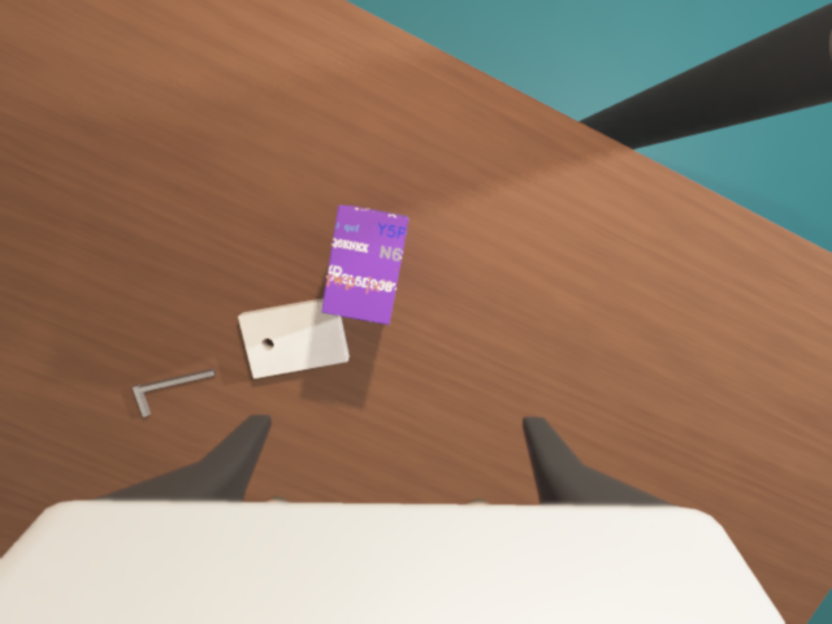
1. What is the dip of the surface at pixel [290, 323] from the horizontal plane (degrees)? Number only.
0
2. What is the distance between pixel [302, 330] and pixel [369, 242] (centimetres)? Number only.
15.6
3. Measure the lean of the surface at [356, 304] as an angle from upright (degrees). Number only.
90
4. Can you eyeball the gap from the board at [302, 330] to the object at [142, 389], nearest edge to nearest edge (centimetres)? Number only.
4.0
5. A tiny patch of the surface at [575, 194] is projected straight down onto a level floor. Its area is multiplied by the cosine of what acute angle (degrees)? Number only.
0
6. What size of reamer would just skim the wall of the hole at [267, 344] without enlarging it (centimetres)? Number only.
1.2
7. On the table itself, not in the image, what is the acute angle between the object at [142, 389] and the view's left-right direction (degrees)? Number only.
13
